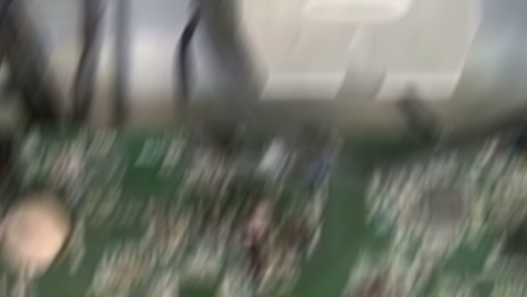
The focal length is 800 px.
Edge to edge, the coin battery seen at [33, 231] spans 0.021 m.
